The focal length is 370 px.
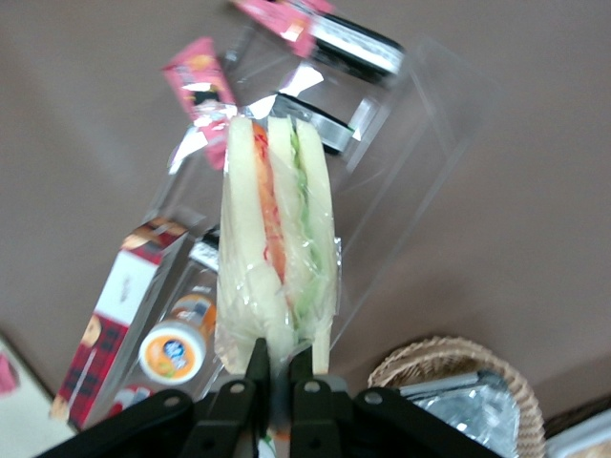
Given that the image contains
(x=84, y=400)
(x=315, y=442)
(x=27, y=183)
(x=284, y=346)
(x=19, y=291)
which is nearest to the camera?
(x=315, y=442)

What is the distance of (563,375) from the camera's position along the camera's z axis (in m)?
0.52

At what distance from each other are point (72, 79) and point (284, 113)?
0.31 metres

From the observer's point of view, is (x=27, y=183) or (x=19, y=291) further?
(x=19, y=291)

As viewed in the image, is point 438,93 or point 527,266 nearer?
point 438,93

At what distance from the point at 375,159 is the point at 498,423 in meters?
0.36

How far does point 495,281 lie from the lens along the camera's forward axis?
1.595 feet

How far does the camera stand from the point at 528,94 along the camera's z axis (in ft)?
1.43

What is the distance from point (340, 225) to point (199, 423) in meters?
0.39

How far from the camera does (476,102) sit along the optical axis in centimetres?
43.9

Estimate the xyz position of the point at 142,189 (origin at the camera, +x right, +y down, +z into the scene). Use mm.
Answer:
(-212, -51, 465)

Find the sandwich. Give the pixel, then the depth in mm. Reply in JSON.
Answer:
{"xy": [277, 239], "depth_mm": 164}

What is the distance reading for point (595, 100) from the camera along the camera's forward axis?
43.8 centimetres

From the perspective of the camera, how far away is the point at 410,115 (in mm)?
443

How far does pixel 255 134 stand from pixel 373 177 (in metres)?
0.29

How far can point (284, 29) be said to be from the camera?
0.37 metres

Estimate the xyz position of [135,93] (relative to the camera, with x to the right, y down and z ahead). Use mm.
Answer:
(-211, -165, 442)

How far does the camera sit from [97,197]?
0.47m
